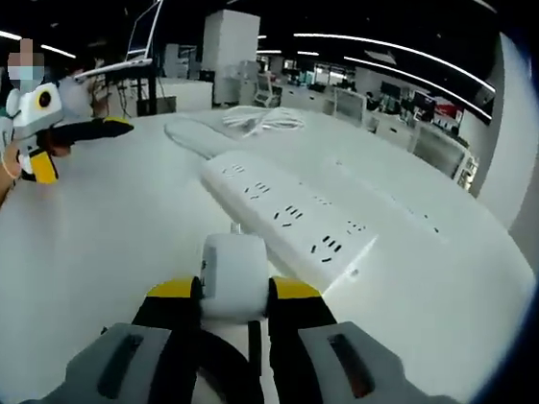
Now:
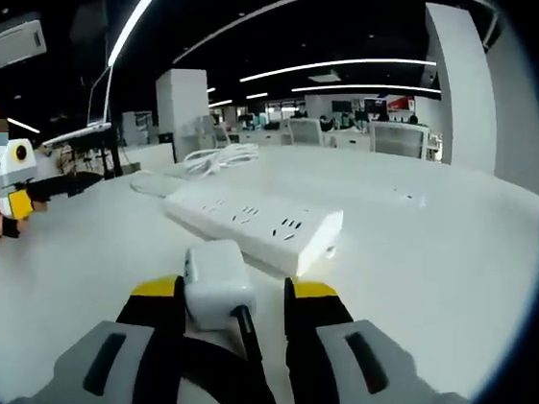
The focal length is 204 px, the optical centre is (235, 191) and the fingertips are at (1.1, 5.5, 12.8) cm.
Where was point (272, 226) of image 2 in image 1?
[313, 241]
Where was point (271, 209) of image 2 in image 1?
[315, 218]
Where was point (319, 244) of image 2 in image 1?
[349, 269]
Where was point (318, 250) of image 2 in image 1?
[346, 274]
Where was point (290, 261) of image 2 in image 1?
[322, 284]
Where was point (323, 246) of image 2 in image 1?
[351, 269]
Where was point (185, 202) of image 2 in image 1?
[226, 174]
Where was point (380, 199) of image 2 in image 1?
[411, 222]
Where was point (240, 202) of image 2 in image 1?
[284, 197]
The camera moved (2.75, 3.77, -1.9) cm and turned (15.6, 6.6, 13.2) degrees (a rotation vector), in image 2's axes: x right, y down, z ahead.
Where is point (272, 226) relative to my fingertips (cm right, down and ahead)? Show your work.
Match in image 1: (313, 241)
Lens distortion: small
With the camera's turn undone = (313, 241) rotated by (-15.6, -6.6, -13.2) degrees = (310, 283)
Shift in y = 283 - 226 = 57 px
Pixels from centre = 283 - 191 = 92 px
Depth = (focal length * move down - pixels from centre * move ahead) / shift = (204 * 3.77 - 92 * (-1.9)) / 57 = (769.08 - (-174.8)) / 57 = 943.88 / 57 = 16.6 cm
Right of the camera: about 3.1 cm
Down from the camera: about 3.0 cm
Offset = (right, down, depth) - fingertips = (3.1, 3.0, 16.6) - (1.1, 5.5, 12.8) = (2.0, -2.5, 3.8) cm
Would closing now pinch that exact spot? no
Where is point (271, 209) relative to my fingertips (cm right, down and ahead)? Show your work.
Match in image 1: (315, 218)
Lens distortion: small
With the camera's turn undone = (315, 218) rotated by (-15.6, -6.6, -13.2) degrees = (304, 258)
Shift in y = 258 - 209 = 49 px
Pixels from centre = 258 - 191 = 67 px
Depth = (focal length * move down - pixels from centre * move ahead) / shift = (204 * 3.77 - 67 * (-1.9)) / 49 = (769.08 - (-127.3)) / 49 = 896.38 / 49 = 18.3 cm
Right of the camera = (x - centre x) * depth / focal length = (271 - 235) * 18.3 / 204 = 3.2 cm
Down from the camera = (y - centre y) * depth / focal length = (209 - 191) * 18.3 / 204 = 1.6 cm
Offset = (right, down, depth) - fingertips = (3.2, 1.6, 18.3) - (1.1, 5.5, 12.8) = (2.1, -3.9, 5.5) cm
Would closing now pinch that exact spot? no
